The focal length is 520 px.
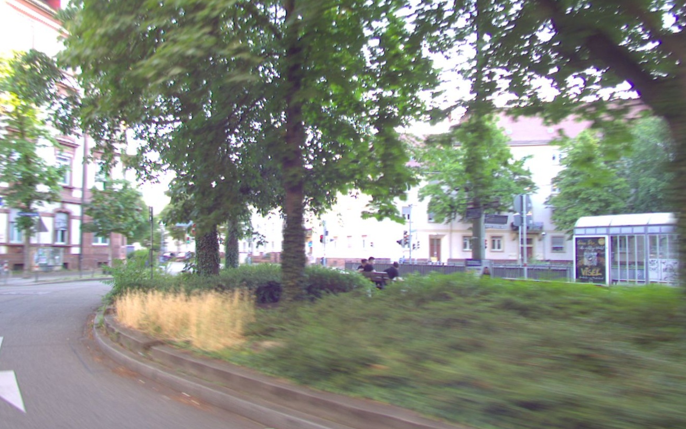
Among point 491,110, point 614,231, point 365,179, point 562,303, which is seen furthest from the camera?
point 614,231

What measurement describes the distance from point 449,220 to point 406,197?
4365 cm

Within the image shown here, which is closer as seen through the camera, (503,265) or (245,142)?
(245,142)

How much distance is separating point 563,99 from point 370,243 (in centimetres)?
4674

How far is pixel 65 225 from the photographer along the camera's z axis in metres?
33.2

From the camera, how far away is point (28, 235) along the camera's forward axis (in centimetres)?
2510

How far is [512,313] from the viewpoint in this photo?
6.87 m

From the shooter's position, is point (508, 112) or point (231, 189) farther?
point (508, 112)

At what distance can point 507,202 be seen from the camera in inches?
1901

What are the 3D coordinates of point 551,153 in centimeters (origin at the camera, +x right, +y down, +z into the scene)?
(2212, -632, 5747)

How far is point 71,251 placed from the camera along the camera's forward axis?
109 ft

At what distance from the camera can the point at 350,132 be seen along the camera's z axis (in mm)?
11455

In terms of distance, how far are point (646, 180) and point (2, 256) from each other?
4177 cm

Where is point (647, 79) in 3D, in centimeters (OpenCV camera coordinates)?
(323, -139, 584)

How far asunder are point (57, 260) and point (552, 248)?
154 ft

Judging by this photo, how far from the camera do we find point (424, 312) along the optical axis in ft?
25.8

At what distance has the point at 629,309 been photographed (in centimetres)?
652

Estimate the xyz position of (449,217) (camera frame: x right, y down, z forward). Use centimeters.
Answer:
(1050, 27, 5294)

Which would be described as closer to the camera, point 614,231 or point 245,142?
point 245,142

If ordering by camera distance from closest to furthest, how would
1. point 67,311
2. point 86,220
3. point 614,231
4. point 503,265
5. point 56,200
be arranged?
point 67,311
point 614,231
point 56,200
point 86,220
point 503,265

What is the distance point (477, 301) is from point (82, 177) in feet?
108

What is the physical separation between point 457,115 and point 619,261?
501 inches

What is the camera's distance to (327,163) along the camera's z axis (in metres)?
11.7
